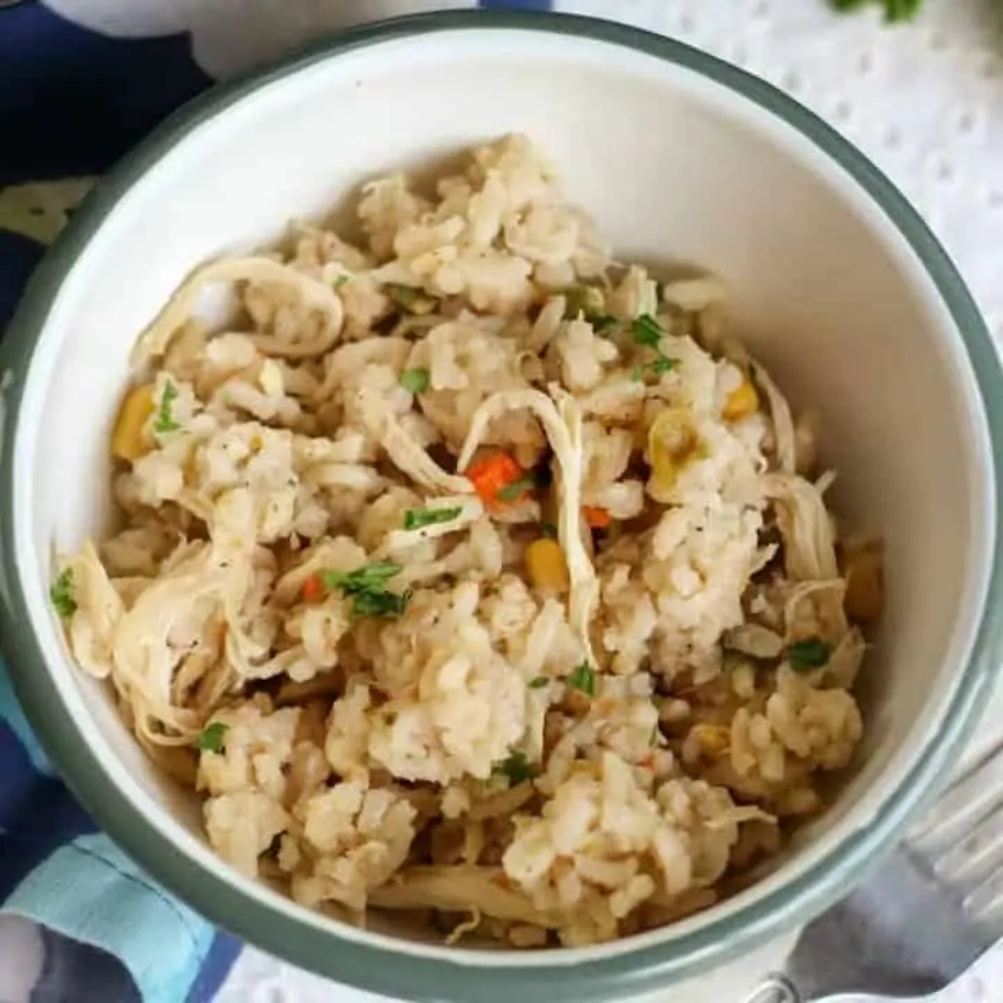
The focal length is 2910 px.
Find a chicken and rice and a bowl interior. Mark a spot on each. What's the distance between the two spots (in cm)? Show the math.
Chicken and rice: pixel (477, 571), depth ≈ 39.6 cm
Bowl interior: pixel (648, 209), depth ≈ 42.7 cm
Difference in the image plane ≈ 5.8 cm
Depth difference = 42.7 - 39.6 = 3.1 cm
Total distance = √(difference in the image plane² + depth difference²) = √(5.8² + 3.1²) = 6.6 cm
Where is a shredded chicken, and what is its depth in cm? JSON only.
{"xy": [252, 275], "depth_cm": 41.5}
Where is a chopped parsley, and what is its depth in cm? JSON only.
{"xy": [369, 589], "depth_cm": 38.9}
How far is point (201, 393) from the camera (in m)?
0.411
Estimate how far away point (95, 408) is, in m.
0.403
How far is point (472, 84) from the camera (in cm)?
41.1
